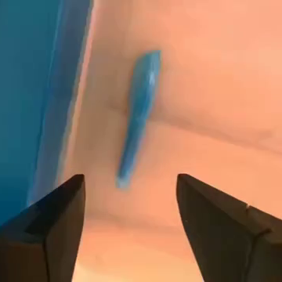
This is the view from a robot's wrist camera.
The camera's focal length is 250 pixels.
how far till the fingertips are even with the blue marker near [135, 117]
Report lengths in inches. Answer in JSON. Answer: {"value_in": 2.3}
